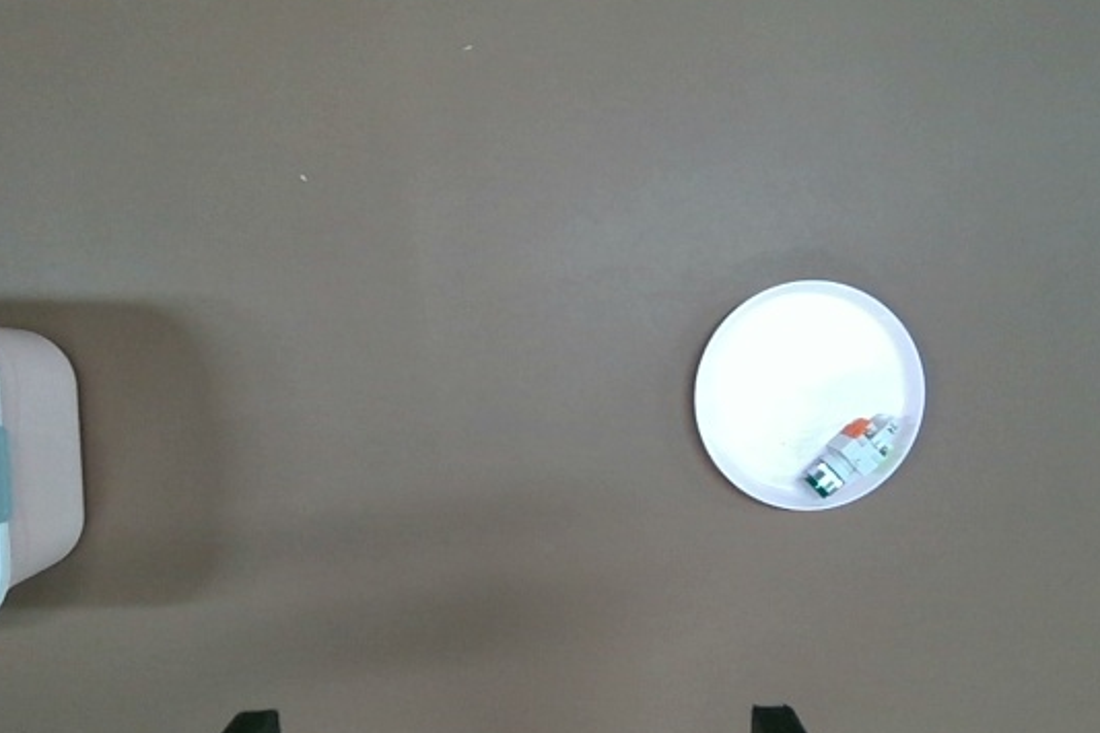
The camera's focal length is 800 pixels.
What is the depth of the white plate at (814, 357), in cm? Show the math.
Actual span ~ 18.4 cm
Edges: (809, 281), (809, 509)
Span in the image = 509 - 281 = 228 px
Depth = focal length * actual span / span in the image = 800 * 18.4 / 228 = 64.6 cm
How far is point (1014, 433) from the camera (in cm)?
65.4
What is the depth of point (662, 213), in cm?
64.1
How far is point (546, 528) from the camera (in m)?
0.667
